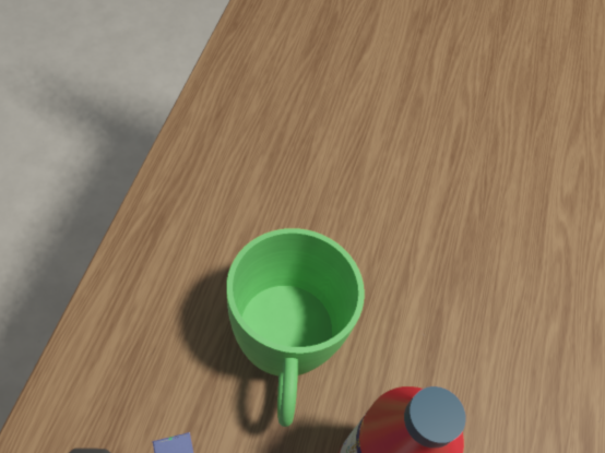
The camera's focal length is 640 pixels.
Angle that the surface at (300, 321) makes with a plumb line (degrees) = 90
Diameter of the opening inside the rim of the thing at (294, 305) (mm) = 90
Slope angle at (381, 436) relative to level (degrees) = 61
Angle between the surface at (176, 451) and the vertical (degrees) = 90
